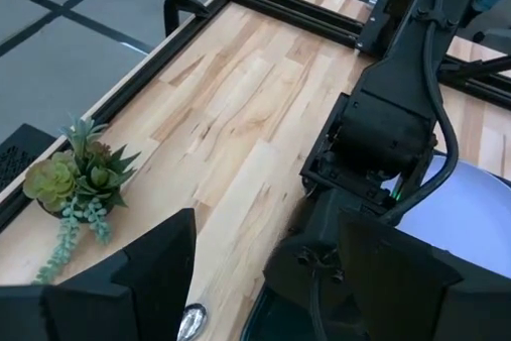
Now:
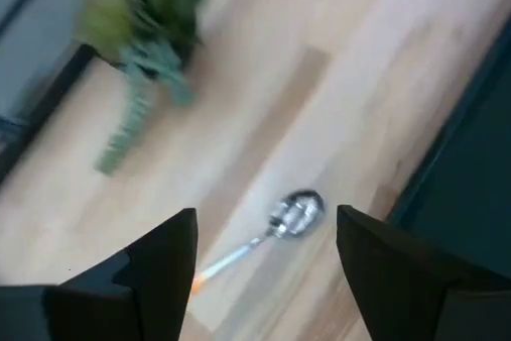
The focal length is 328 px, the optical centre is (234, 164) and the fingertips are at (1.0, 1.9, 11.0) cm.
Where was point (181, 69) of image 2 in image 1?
[105, 216]
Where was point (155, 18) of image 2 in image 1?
[93, 187]
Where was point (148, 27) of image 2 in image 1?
[86, 192]
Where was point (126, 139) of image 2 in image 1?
[50, 270]
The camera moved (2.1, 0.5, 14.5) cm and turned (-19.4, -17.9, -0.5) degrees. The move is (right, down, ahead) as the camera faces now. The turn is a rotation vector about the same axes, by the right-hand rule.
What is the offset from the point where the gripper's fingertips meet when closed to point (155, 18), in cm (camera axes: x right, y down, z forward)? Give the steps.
Match in image 1: (93, 187)
Lens distortion: small
With the camera's turn undone = (93, 187) rotated by (19.4, 17.9, 0.5) degrees = (202, 75)
Disparity in y = 75 - 18 = 57 px
Pixels from centre = 75 - 164 = -89 px
Depth = (focal length × move down - pixels from centre × move ahead) / disparity = (328 × 0.5 - (-89) × 14.5) / 57 = (164 - (-1290.5)) / 57 = 1454.5 / 57 = 25.5 cm
Right of the camera = (x - centre x) × depth / focal length = (155 - 234) × 25.5 / 328 = -6.1 cm
Down from the camera = (y - centre y) × depth / focal length = (18 - 164) × 25.5 / 328 = -11.4 cm
Offset = (right, down, depth) - fingertips = (-6.1, -11.4, 25.5) - (1.0, 1.9, 11.0) = (-7.1, -13.3, 14.5) cm
If I closed now, would that point be between the fingertips? no
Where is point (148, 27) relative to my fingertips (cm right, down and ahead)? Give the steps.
Match in image 1: (86, 192)
Lens distortion: small
With the camera's turn undone = (86, 192) rotated by (19.4, 17.9, 0.5) degrees = (196, 80)
Disparity in y = 80 - 27 = 53 px
Pixels from centre = 80 - 164 = -84 px
Depth = (focal length × move down - pixels from centre × move ahead) / disparity = (328 × 0.5 - (-84) × 14.5) / 53 = (164 - (-1218)) / 53 = 1382 / 53 = 26.1 cm
Right of the camera ≈ -6.9 cm
Down from the camera ≈ -11.0 cm
Offset = (right, down, depth) - fingertips = (-6.9, -11.0, 26.1) - (1.0, 1.9, 11.0) = (-7.9, -12.9, 15.1) cm
If I closed now, would that point be between the fingertips? no
